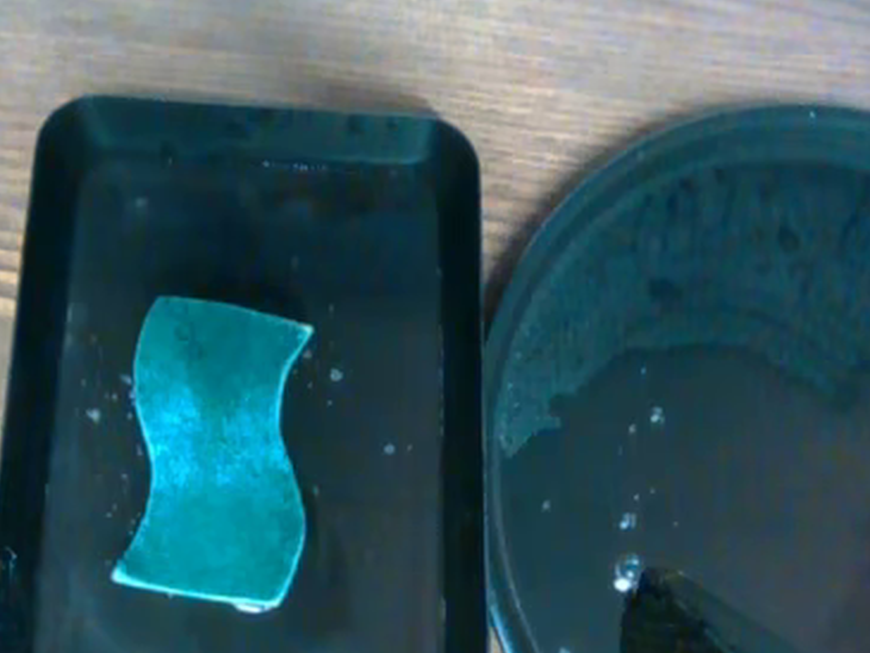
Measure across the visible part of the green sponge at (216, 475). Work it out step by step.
Physical size ≈ 11.3 cm
Opposite edges: (205, 598), (233, 306)
Apparent size = √((233 − 205)² + (598 − 306)²) = 293 px
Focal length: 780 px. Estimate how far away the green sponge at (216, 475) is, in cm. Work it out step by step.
Distance from the camera = focal length × physical size / apparent size = 780 × 11.3 / 293 = 30.1 cm
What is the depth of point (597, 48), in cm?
39.9
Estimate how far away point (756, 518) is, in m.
0.344
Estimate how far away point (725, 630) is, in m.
0.076
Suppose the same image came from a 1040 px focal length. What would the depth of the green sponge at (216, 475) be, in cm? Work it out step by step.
Distance from the camera = focal length × physical size / apparent size = 1040 × 11.3 / 293 = 40.1 cm
